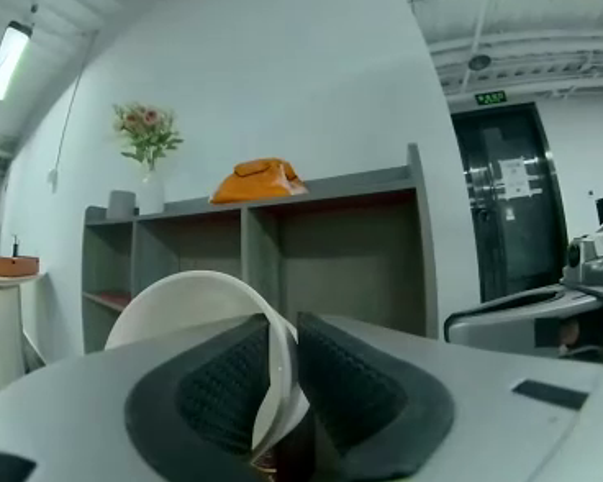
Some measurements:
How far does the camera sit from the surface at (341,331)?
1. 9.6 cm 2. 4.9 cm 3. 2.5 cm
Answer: 1
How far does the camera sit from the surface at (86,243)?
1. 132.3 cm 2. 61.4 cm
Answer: 2
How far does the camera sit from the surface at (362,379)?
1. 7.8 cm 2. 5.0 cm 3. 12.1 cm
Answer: 1
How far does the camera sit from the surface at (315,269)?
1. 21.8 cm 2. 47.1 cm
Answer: 2
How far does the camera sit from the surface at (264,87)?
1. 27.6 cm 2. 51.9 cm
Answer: 2
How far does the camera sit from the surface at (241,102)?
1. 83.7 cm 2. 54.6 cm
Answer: 2
